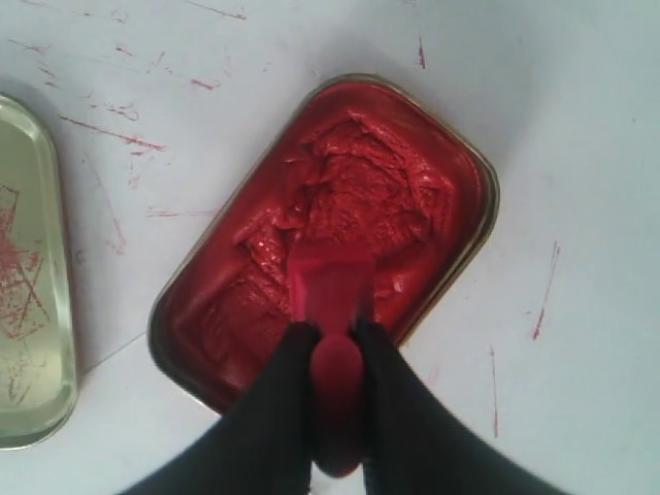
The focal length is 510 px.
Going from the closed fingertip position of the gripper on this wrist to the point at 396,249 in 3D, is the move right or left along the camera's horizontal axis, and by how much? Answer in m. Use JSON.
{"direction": "right", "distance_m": 0.024}

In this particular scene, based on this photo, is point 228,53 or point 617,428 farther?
point 617,428

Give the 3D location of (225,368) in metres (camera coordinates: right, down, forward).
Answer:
(-0.039, 0.055, 0.195)

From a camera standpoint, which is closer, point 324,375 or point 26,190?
point 324,375

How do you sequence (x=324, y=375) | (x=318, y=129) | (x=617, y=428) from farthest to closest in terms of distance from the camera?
(x=617, y=428), (x=318, y=129), (x=324, y=375)

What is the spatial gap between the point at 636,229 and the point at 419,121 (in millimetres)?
103

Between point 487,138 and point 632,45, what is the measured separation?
0.067 metres

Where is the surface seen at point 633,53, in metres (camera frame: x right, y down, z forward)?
(0.119, -0.067, 0.201)

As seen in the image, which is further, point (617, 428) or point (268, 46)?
point (617, 428)

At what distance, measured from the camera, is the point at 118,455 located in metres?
0.210

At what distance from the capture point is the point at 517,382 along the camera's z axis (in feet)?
0.703

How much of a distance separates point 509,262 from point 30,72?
0.200 m

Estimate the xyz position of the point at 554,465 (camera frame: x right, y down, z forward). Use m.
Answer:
(0.097, 0.103, 0.219)

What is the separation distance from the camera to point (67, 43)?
191 mm

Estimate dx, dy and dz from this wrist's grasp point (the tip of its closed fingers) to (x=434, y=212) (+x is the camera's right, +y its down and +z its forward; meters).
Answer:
(0.039, -0.036, 0.074)

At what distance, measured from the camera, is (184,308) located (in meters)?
0.194

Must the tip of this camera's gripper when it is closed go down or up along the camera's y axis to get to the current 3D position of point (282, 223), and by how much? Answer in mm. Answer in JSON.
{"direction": "up", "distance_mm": 32}

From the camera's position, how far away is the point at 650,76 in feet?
0.663

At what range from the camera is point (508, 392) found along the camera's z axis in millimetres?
215

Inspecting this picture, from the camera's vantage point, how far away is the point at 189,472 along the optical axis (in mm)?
64

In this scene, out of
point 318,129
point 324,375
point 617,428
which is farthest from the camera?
point 617,428

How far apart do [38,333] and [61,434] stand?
0.043 m

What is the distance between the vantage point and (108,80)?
7.61 inches

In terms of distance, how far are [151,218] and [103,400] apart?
77mm

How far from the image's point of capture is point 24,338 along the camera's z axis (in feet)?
0.664

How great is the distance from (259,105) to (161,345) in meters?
0.097

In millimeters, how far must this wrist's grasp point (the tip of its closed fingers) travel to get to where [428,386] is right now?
108
